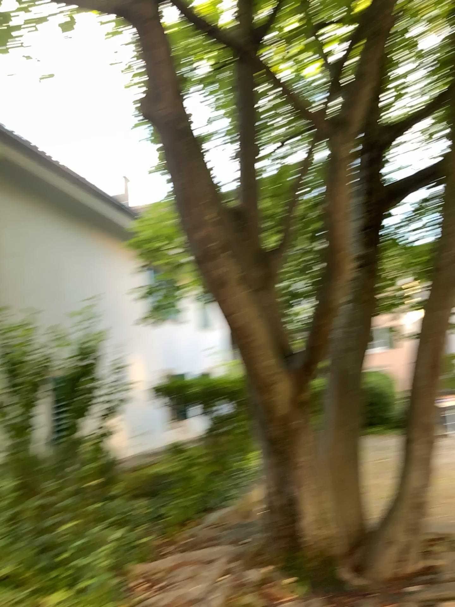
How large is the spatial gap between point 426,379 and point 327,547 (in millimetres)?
1298

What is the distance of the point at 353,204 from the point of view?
8.12ft

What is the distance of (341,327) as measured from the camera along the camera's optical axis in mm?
2873

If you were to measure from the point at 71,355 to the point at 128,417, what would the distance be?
726 millimetres

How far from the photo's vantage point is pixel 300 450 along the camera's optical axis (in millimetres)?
3406

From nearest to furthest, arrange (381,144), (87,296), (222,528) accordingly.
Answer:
(381,144) → (222,528) → (87,296)

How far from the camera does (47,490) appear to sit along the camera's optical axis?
3350 mm

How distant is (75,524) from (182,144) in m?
2.56

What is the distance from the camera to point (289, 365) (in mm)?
2947

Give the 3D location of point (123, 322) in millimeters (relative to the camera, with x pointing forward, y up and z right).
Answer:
(4840, -244, -987)

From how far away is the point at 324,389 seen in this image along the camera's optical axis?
3162 millimetres

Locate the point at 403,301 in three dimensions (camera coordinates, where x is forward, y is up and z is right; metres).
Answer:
(4.02, -0.03, 1.40)

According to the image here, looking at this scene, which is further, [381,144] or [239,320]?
[239,320]

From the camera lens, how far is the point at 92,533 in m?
3.40

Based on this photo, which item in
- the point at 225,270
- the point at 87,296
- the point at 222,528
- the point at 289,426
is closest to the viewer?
the point at 225,270

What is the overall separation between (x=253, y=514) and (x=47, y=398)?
6.60ft

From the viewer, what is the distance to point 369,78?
229 centimetres

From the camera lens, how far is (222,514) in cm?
471

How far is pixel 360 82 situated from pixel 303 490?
2.58 meters

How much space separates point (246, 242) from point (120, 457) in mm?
2578

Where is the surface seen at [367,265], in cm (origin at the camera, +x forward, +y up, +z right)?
(265, 16, 74)

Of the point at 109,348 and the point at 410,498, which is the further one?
the point at 109,348

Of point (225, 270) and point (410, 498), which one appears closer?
point (225, 270)
